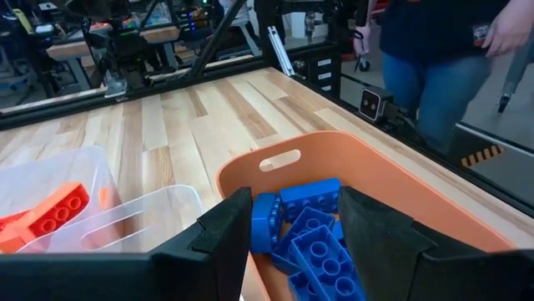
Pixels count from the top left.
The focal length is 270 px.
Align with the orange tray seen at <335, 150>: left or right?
Hmm, right.
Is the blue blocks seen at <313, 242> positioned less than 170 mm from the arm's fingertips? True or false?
True.
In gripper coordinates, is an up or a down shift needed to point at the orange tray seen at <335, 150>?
It's down.
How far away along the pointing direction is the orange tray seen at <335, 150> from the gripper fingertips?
17.5 cm.
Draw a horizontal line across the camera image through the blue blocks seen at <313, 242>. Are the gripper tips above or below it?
The gripper tips appear above the blue blocks seen at <313, 242> in the camera image.
